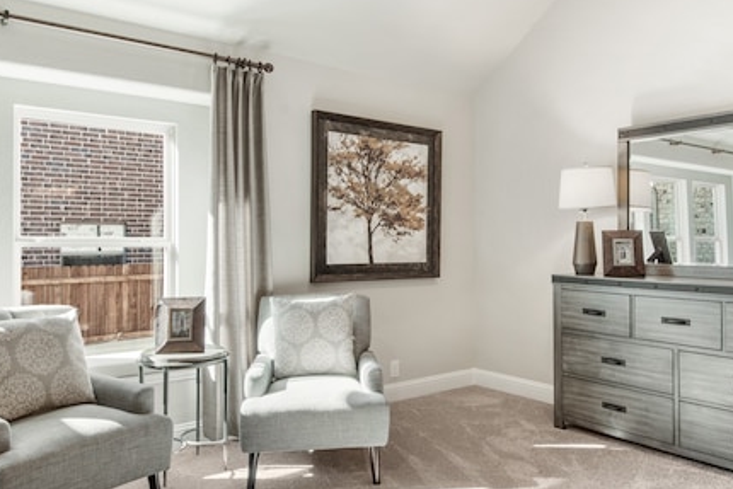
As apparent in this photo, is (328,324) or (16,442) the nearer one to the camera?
(16,442)

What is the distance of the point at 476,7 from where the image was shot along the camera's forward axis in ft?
14.1

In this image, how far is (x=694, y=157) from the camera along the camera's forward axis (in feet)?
12.1

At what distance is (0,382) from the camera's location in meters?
2.62

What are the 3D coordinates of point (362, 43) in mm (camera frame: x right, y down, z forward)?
(-23, -1316, 4235)

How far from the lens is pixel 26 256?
3502 millimetres

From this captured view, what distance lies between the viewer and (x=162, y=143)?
13.0 feet

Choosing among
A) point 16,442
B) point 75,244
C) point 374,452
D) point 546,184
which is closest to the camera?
point 16,442

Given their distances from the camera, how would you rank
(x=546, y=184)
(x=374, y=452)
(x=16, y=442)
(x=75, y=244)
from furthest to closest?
(x=546, y=184), (x=75, y=244), (x=374, y=452), (x=16, y=442)

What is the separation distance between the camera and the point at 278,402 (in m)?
3.01

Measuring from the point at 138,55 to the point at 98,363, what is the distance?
167cm

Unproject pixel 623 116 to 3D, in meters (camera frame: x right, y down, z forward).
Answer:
(1.67, -0.83, 4.11)

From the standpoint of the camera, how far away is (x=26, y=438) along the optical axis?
2414mm

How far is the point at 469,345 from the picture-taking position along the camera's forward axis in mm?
5080

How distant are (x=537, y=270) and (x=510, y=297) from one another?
338mm

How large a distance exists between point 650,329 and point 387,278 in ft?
5.98

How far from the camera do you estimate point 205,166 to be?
13.3 feet

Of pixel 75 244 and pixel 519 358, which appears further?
pixel 519 358

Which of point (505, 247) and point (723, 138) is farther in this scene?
point (505, 247)

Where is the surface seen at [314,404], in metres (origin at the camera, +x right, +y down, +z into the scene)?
(-0.24, 0.75, 3.00)

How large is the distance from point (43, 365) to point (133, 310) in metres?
1.12

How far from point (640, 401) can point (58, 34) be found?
11.7ft

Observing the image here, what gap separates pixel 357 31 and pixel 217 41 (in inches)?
35.0
